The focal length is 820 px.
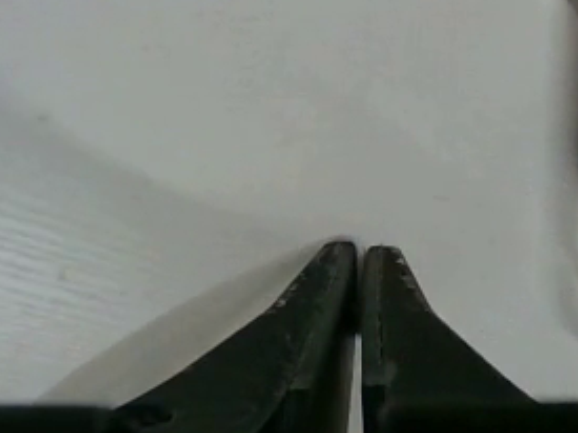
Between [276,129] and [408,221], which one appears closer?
[276,129]

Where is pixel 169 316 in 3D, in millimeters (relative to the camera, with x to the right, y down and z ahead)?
(-54, 45, 386)

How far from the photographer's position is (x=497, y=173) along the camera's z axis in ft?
2.106

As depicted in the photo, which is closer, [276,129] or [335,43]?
[276,129]

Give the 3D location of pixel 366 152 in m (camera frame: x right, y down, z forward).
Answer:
(0.050, -0.041, 0.513)

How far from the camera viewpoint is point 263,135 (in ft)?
1.456

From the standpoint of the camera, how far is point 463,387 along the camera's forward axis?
85 millimetres

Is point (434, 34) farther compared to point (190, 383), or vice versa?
point (434, 34)

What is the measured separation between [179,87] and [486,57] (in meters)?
0.332

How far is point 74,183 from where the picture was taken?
0.356 m

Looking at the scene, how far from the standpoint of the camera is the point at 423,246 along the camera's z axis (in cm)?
55.3

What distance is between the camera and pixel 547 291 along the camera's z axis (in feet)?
2.276

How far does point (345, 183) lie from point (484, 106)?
200 mm

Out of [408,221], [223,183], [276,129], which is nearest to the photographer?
[223,183]

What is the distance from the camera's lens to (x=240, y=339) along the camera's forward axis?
0.100m

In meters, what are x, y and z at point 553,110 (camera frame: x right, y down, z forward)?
(0.248, -0.099, 0.740)

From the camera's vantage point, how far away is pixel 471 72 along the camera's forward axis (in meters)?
0.627

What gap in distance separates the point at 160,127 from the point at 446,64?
0.924 ft

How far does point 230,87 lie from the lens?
16.89 inches

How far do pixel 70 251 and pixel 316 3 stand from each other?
0.733ft

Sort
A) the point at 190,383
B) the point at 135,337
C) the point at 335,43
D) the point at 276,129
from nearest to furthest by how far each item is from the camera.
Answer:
the point at 190,383 < the point at 135,337 < the point at 276,129 < the point at 335,43

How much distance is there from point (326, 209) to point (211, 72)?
11.0 centimetres

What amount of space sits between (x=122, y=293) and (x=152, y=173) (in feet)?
0.186
